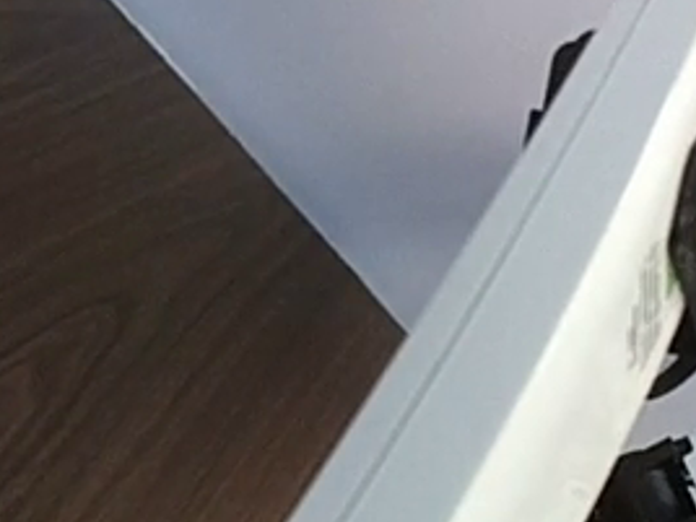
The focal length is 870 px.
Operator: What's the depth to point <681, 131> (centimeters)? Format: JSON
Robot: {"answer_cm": 11.1}
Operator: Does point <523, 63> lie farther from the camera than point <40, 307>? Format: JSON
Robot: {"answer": true}
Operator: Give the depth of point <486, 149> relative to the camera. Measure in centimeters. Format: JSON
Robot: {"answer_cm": 68.7}
